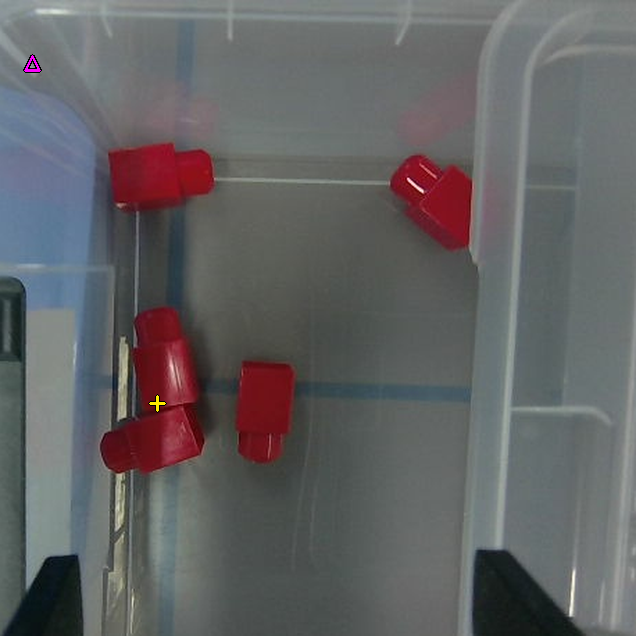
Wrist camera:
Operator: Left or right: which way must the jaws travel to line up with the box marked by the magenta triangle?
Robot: Easy: left.
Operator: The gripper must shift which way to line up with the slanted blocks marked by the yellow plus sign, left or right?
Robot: Left, judging by the image.
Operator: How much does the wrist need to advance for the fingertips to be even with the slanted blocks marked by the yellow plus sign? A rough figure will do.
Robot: 0.20m.
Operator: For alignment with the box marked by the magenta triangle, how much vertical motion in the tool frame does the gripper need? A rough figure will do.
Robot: Jog 0.15m up.
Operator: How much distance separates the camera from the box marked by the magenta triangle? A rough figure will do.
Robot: Close to 0.25m.
